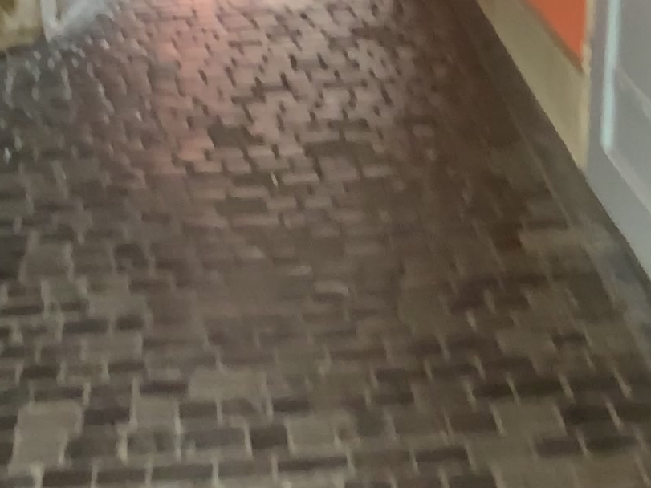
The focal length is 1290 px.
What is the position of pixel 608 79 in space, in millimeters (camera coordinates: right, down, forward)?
(718, -415, 3245)

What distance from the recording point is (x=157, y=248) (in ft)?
10.6

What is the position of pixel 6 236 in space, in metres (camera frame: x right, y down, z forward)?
(-0.81, -0.02, 3.30)

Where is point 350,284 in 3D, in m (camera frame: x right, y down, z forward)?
(0.06, 0.09, 3.03)

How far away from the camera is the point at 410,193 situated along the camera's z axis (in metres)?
3.49

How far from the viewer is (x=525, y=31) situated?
168 inches

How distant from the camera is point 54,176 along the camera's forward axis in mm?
3650

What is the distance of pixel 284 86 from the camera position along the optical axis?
426cm

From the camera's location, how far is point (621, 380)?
2.63m

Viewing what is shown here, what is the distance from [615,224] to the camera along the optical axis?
324 cm

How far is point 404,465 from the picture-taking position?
2404 millimetres

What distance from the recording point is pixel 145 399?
2.61 metres
